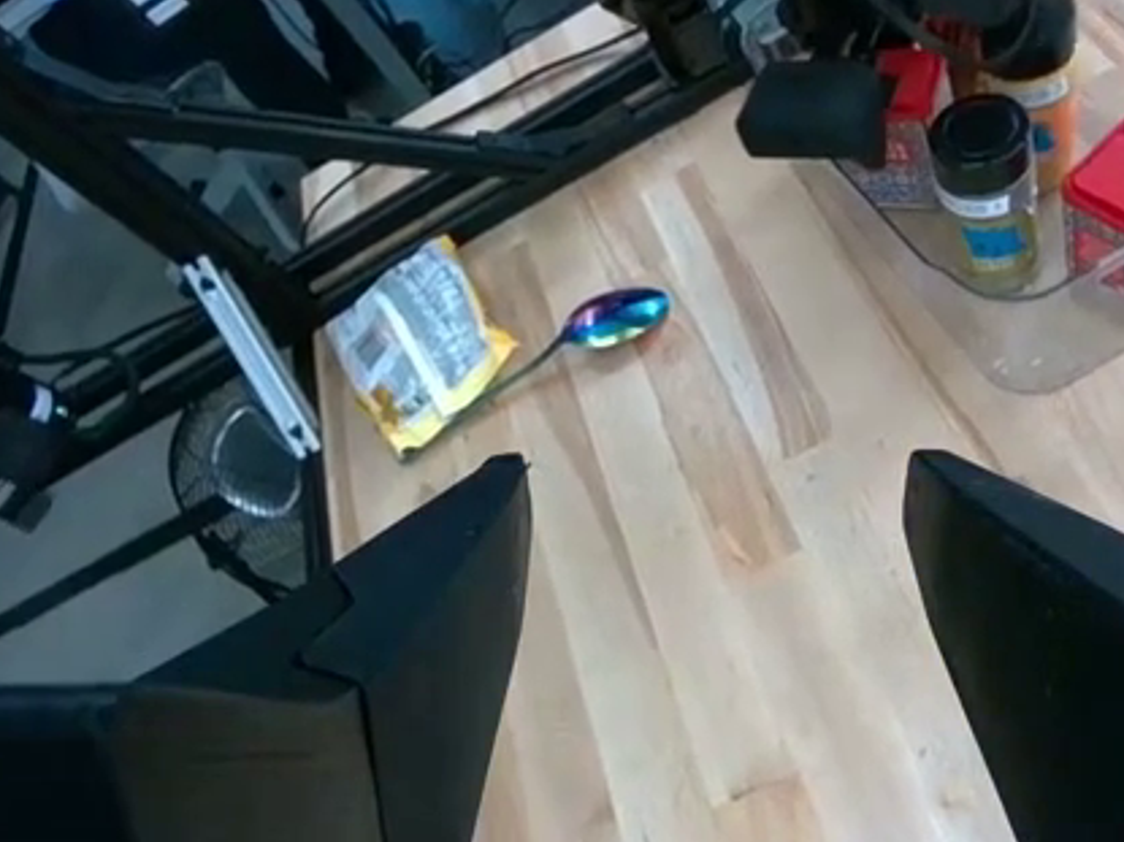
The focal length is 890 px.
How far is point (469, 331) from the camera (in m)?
0.569
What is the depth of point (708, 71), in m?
0.620
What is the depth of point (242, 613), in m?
1.655
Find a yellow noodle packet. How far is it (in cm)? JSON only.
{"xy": [421, 345], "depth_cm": 57.2}
